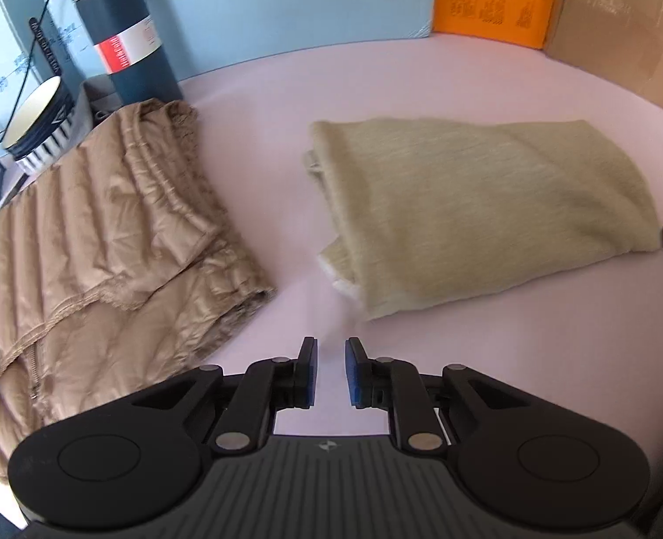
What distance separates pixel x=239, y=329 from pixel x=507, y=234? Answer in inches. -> Around 7.2 in.
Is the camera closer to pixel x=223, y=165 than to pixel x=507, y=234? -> No.
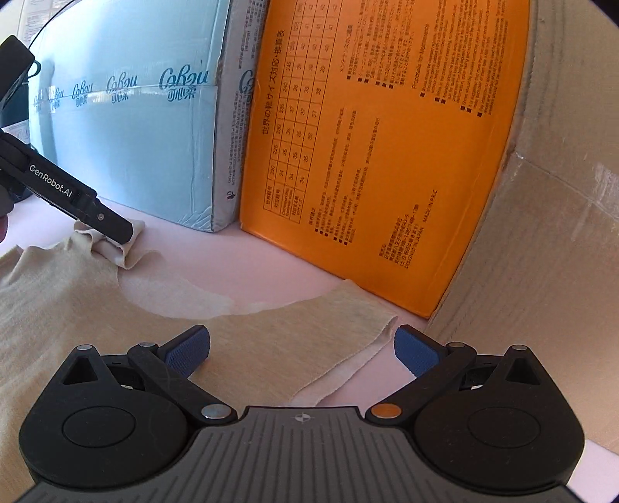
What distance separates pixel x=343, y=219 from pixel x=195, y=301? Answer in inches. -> Around 5.0 in.
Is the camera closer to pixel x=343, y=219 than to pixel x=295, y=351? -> No.
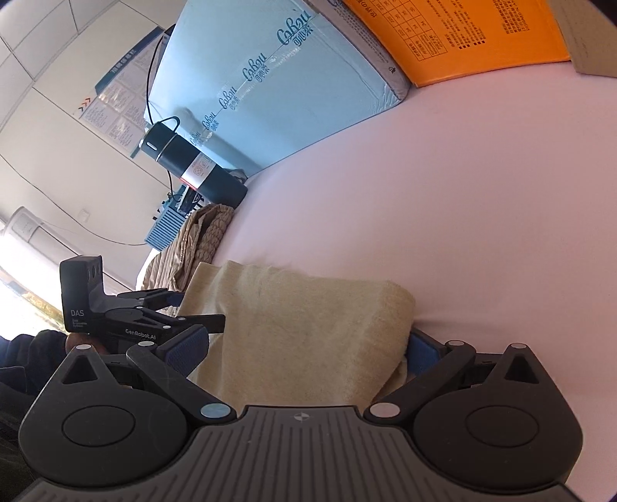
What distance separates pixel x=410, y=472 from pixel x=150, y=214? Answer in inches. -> Around 100.6 in.
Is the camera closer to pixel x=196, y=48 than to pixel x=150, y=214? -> Yes.
